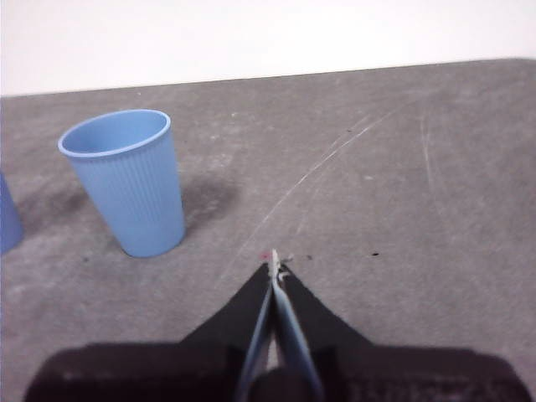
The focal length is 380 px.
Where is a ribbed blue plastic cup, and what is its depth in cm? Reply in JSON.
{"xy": [120, 152], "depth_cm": 25.9}
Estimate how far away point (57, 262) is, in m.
0.330
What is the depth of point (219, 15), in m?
0.682
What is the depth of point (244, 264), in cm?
30.5
